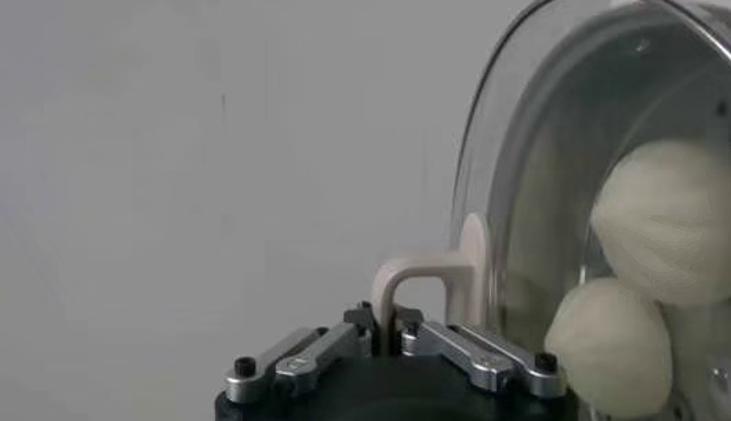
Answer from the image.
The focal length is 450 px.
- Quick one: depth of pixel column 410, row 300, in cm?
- Pixel column 410, row 300 sits about 51.5 cm away.
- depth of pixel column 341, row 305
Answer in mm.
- Around 512 mm.
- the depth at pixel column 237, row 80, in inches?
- About 19.3 in.
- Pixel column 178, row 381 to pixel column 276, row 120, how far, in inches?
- Around 12.7 in.
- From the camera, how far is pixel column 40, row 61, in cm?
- Pixel column 40, row 61 sits about 49.4 cm away.
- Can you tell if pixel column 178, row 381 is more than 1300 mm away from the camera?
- no
